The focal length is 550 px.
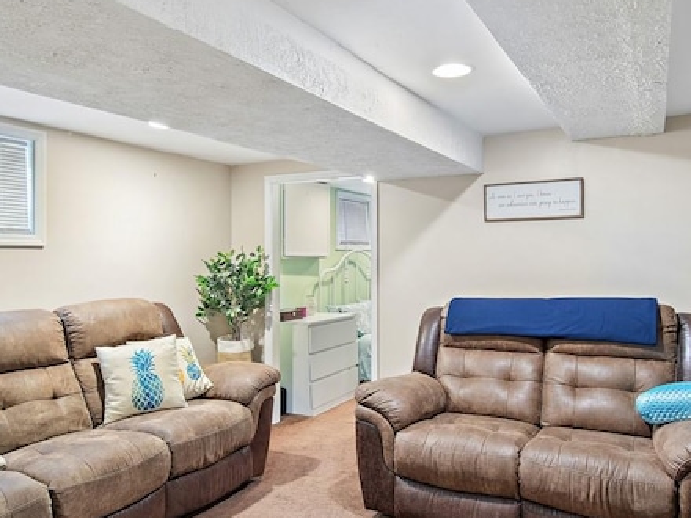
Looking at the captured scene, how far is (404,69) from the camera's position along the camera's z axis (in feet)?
8.05

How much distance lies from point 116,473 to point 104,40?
184 centimetres

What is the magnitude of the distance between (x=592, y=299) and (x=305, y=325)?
2440 mm

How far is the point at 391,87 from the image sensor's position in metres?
2.60

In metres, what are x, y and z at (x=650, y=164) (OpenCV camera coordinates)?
(1.81, -0.56, 3.21)

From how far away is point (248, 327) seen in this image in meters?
4.75

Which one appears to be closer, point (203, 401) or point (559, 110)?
point (559, 110)

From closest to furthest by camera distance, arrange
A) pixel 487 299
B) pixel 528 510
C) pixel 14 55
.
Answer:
pixel 14 55 < pixel 528 510 < pixel 487 299

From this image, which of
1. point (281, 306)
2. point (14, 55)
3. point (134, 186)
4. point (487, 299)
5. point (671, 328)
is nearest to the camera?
point (14, 55)

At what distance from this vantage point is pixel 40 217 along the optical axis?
3.49m

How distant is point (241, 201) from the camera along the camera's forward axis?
16.4ft

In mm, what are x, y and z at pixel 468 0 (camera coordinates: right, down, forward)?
(340, -709, 1502)

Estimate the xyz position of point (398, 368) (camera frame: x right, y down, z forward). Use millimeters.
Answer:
(393, 807, 4057)

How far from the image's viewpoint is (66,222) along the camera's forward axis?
11.9 ft

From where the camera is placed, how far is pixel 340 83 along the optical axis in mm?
2199

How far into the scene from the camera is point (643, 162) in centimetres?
323

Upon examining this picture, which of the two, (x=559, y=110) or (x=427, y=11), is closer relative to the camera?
(x=427, y=11)

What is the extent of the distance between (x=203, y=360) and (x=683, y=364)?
352cm

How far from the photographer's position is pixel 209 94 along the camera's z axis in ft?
6.76

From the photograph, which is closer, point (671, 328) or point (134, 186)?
point (671, 328)

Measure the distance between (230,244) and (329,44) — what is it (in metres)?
3.12

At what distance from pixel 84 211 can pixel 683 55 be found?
3527 mm

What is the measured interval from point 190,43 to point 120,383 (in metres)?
2.23
